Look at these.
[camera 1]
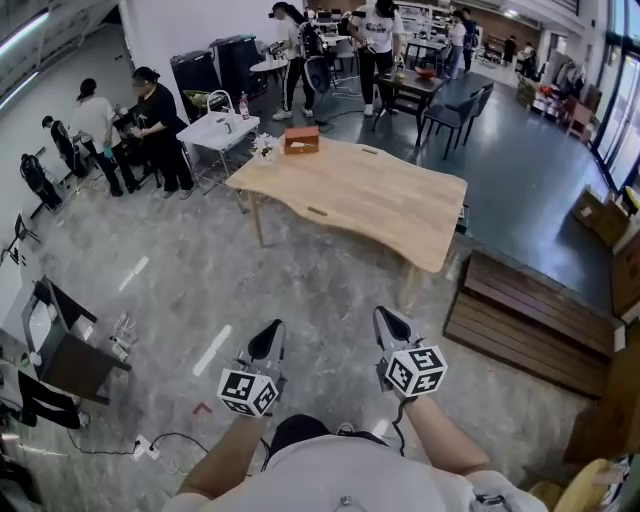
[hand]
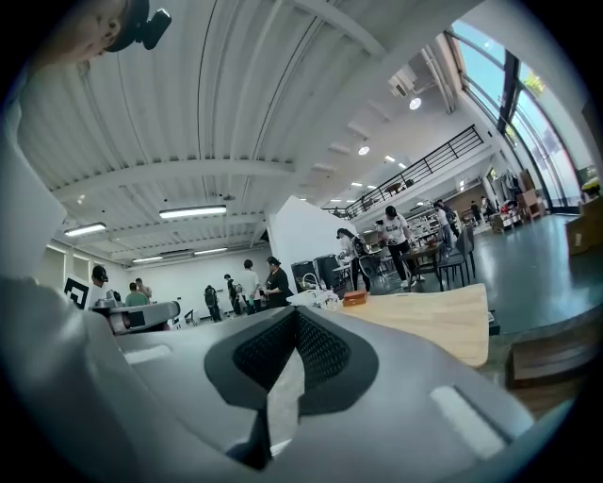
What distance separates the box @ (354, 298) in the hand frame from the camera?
1.34 m
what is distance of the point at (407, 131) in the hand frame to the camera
4.42 m
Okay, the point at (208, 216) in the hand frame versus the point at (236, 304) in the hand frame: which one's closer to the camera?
the point at (208, 216) in the hand frame
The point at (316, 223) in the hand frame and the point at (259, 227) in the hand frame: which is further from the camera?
the point at (316, 223) in the hand frame
